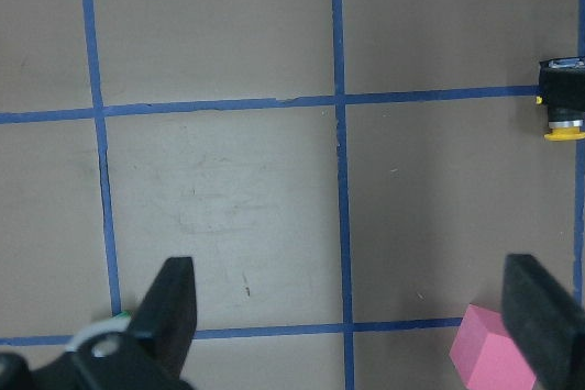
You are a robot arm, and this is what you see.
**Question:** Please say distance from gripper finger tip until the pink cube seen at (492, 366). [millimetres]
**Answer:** 387 mm.

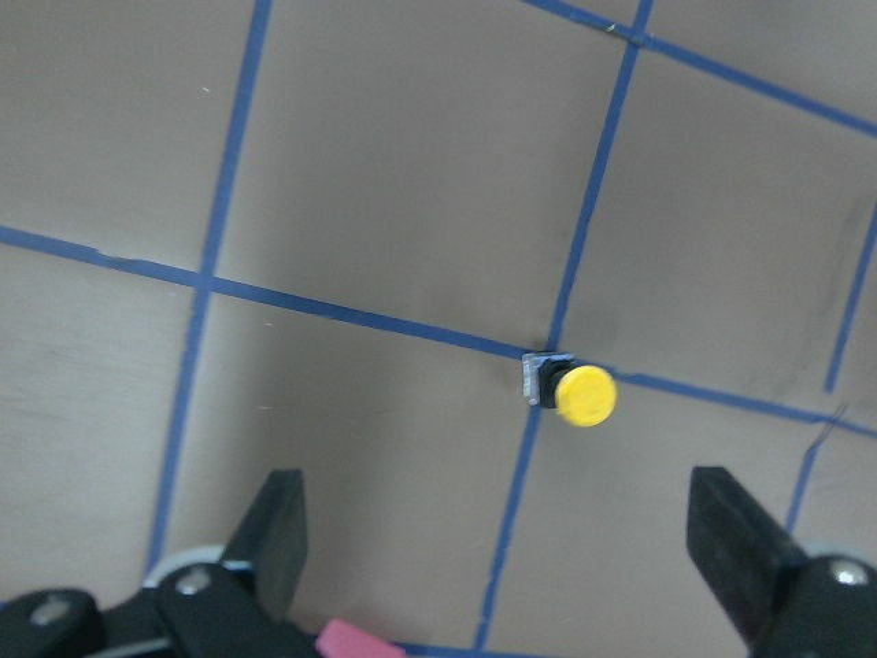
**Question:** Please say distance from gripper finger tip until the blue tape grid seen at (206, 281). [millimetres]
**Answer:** 307 mm.

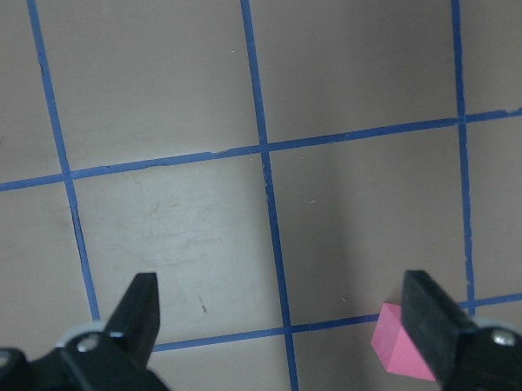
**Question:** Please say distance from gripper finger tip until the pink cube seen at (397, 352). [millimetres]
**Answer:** 373 mm.

